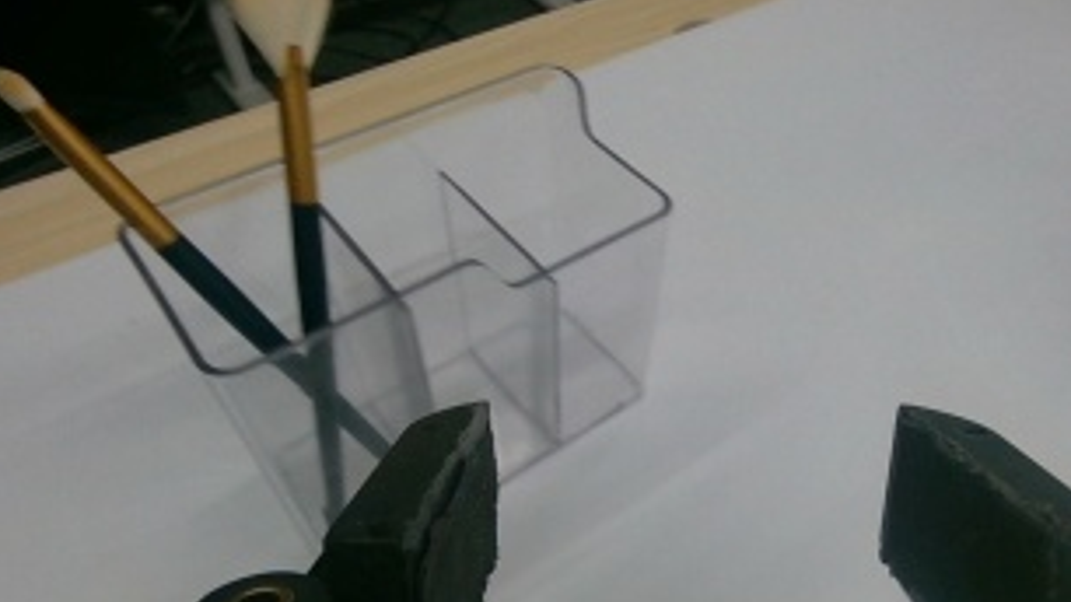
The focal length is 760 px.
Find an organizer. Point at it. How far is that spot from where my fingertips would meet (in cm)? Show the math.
Where the fingertips would meet: at (691, 463), depth ≈ 11.4 cm
Organizer: at (495, 225), depth ≈ 21.2 cm
Ahead = object depth - fingertip depth = 21.2 - 11.4 = 9.8 cm
Right of the fingertips ≈ -4.6 cm
Down from the fingertips ≈ -6.0 cm
Distance = sqrt(ahead^2 + right^2 + down^2) = sqrt(9.8^2 + (-4.6)^2 + (-6.0)^2) = 12.4 cm
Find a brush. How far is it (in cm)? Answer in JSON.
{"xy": [15, 89], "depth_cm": 15.2}
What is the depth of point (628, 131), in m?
0.380
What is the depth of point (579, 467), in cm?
26.4
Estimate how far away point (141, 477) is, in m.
0.251
